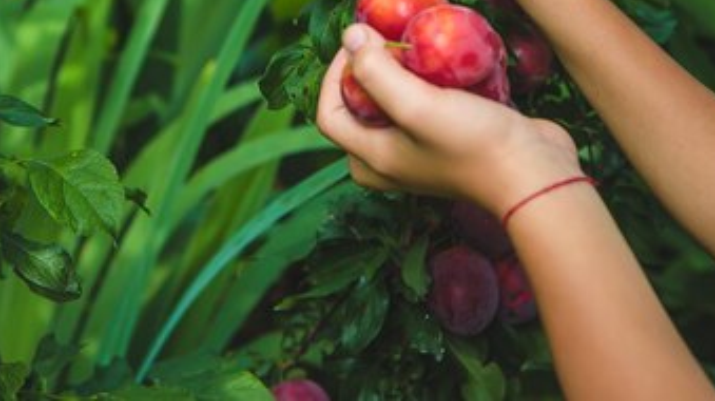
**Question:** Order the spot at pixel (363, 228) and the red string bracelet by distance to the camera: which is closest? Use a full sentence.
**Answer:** Of the spot at pixel (363, 228) and the red string bracelet, the lower depth value goes to the red string bracelet.

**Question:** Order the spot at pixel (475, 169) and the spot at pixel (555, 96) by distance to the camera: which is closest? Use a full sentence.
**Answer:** Of the spot at pixel (475, 169) and the spot at pixel (555, 96), the lower depth value goes to the spot at pixel (475, 169).

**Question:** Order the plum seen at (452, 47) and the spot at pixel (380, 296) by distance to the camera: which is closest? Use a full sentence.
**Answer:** Of the plum seen at (452, 47) and the spot at pixel (380, 296), the lower depth value goes to the plum seen at (452, 47).

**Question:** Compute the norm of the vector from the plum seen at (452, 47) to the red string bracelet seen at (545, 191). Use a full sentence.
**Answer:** As the crow flies, the plum seen at (452, 47) to the red string bracelet seen at (545, 191) is 7.5 cm.

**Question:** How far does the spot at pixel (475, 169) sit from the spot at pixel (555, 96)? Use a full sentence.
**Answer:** distance from the spot at pixel (555, 96) to the spot at pixel (475, 169) is roughly 30.5 cm

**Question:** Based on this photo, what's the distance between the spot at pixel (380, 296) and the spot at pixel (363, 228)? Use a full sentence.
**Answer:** Between the spot at pixel (380, 296) and the spot at pixel (363, 228), the distance is 3.9 cm.

